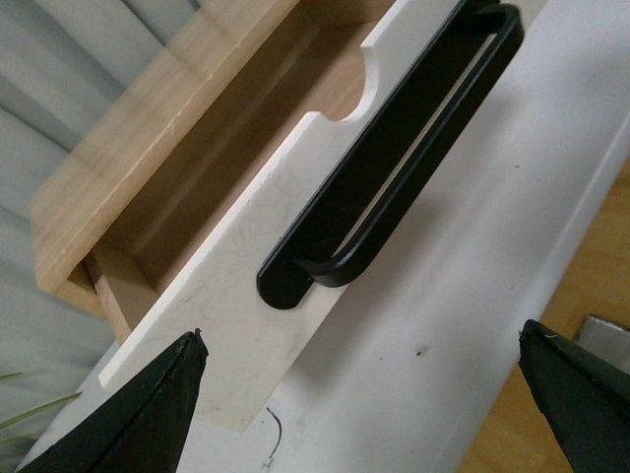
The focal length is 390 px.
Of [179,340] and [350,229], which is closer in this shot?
[179,340]

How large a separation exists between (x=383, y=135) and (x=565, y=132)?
8.54 inches

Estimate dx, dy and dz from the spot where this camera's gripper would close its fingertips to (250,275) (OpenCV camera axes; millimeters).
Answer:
(-36, -7, 64)

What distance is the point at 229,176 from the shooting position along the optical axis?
0.342 metres

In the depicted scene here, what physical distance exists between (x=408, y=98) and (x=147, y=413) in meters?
0.168

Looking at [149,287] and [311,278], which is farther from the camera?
[149,287]

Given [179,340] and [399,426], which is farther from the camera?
[399,426]

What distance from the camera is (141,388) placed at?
0.077 metres

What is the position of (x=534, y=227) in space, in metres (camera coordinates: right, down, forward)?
(0.160, -0.011, 0.284)

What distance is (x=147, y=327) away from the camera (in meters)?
0.147

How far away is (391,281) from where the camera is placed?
1.092ft

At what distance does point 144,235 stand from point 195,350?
0.288m

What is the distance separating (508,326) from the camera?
0.257 m

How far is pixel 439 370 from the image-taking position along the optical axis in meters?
0.268

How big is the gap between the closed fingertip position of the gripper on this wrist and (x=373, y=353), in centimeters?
21.8

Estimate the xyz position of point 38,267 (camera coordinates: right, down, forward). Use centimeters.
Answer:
(-16.4, 1.5, 23.1)

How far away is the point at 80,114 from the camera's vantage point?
0.461m

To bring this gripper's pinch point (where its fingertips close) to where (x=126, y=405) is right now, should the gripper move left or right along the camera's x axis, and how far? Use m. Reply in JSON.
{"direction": "left", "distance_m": 0.044}

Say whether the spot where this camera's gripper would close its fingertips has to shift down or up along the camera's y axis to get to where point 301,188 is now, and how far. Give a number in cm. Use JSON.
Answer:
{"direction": "up", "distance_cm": 4.4}

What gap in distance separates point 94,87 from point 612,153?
20.98 inches

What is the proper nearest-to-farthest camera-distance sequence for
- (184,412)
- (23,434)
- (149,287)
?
(184,412)
(149,287)
(23,434)

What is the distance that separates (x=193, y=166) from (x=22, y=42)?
0.247 meters

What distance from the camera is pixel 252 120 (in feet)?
1.247

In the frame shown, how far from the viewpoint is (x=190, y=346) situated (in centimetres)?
9.2

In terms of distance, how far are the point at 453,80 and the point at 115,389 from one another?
0.672 feet

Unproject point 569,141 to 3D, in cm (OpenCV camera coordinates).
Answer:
(20.0, -7.9, 30.6)

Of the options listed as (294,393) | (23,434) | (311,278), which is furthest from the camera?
(23,434)
